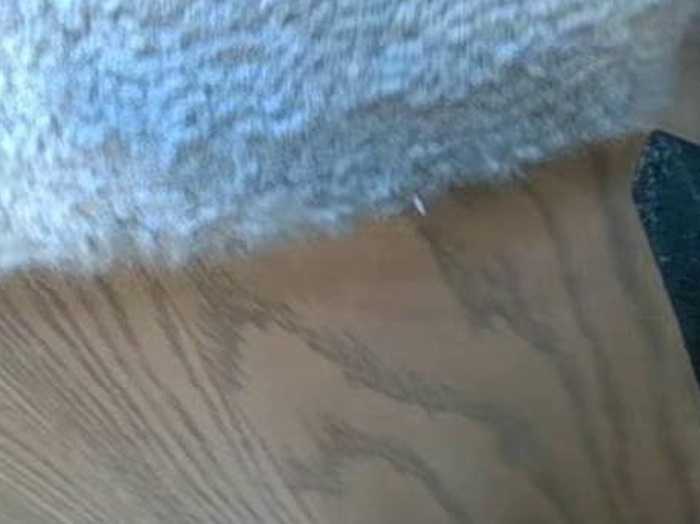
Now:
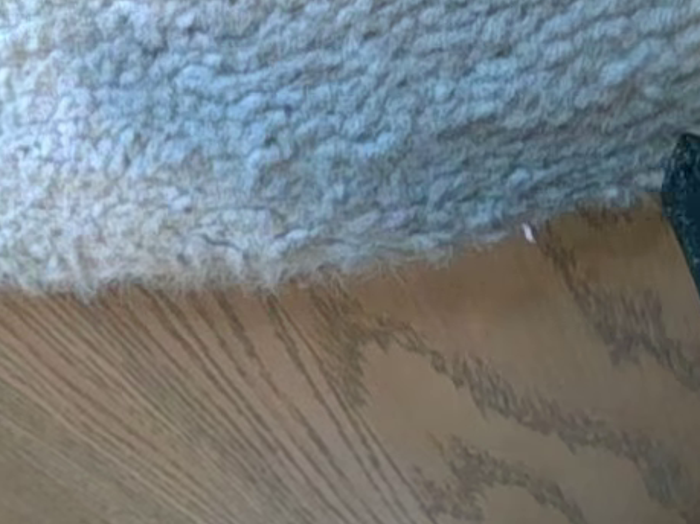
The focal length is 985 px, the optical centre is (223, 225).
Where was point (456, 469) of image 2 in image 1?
[323, 445]
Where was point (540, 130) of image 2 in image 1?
[439, 106]
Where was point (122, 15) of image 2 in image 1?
[46, 0]
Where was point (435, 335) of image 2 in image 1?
[312, 314]
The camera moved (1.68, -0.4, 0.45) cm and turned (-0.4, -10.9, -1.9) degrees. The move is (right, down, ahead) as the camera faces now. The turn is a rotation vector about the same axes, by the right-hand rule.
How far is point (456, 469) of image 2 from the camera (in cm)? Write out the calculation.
Same point in image 1: (323, 445)
Lens distortion: small
Corrected for the turn = (323, 445) rotated by (0.4, 10.9, 1.9) degrees = (510, 452)
Disparity in x = 510 - 456 = 54 px
Pixels from centre = 510 - 223 = 287 px
Depth = (focal length × move right - pixels from centre × move ahead) / disparity = (985 × 1.68 - 287 × 0.45) / 54 = (1654.8 - 129.15) / 54 = 1525.65 / 54 = 28.3 cm
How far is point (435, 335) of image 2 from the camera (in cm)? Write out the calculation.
Same point in image 1: (312, 314)
Lens distortion: small
Corrected for the turn = (312, 314) rotated by (0.4, 10.9, 1.9) degrees = (503, 316)
Disparity in x = 503 - 435 = 68 px
Pixels from centre = 503 - 223 = 280 px
Depth = (focal length × move right - pixels from centre × move ahead) / disparity = (985 × 1.68 - 280 × 0.45) / 68 = (1654.8 - 126) / 68 = 1528.8 / 68 = 22.5 cm
